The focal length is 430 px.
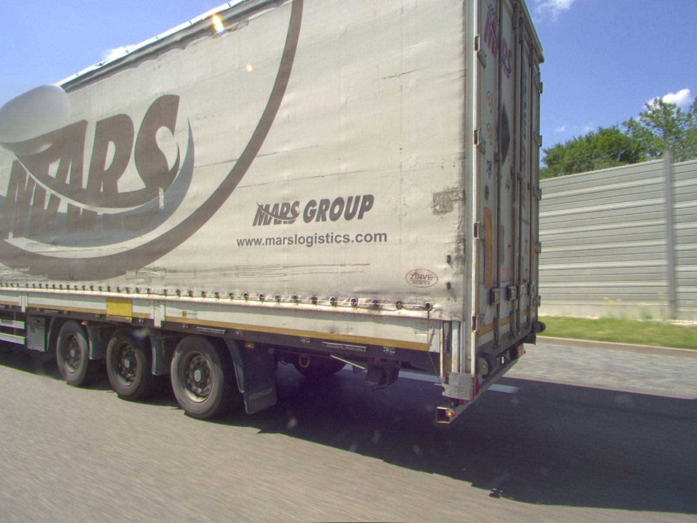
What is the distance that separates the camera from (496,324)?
274 centimetres

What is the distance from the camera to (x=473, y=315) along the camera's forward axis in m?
2.83

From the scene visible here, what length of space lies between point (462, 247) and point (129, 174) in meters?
4.03

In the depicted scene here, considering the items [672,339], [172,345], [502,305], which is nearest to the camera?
[502,305]

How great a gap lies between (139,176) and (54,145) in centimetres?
215

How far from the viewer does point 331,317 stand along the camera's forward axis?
346 centimetres

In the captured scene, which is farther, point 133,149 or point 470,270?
point 133,149

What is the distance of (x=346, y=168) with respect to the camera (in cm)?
339

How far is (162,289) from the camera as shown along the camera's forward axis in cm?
465

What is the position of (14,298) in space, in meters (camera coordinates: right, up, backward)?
(-5.17, -0.56, -6.71)

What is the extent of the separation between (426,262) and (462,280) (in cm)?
29

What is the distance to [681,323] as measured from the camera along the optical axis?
10186mm

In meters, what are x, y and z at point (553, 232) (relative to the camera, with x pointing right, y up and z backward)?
(1.75, 0.24, -3.62)

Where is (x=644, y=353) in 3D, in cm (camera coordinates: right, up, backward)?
(517, -154, -734)

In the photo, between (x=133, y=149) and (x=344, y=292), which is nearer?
(x=344, y=292)

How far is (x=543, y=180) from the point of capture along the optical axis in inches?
124

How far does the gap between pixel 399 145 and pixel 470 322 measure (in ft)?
4.34

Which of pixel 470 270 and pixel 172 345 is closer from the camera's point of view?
pixel 470 270

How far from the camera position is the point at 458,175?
290 centimetres

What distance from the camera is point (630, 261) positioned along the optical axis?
36.4 feet

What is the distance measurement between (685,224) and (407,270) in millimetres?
10680

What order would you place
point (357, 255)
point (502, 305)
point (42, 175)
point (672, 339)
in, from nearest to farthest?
point (502, 305) → point (357, 255) → point (42, 175) → point (672, 339)

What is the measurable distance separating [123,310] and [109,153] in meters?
1.85
